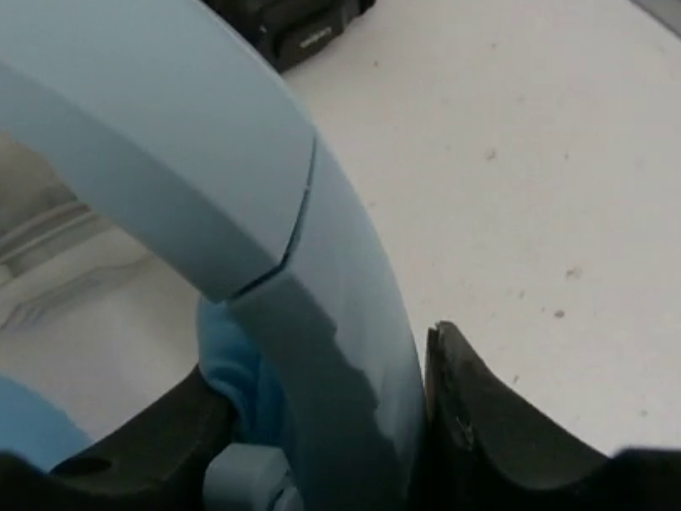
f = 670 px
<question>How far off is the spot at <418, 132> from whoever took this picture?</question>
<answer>The depth is 42.3 centimeters.</answer>
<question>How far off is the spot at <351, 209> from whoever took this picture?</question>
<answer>The depth is 9.1 centimeters.</answer>
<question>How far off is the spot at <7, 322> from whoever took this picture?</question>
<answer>The depth is 31.9 centimeters.</answer>
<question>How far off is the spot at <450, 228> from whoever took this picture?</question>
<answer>The depth is 40.3 centimeters.</answer>
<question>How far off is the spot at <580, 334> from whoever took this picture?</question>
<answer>The depth is 38.3 centimeters.</answer>
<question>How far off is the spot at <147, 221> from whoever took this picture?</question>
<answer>The depth is 7.5 centimeters.</answer>
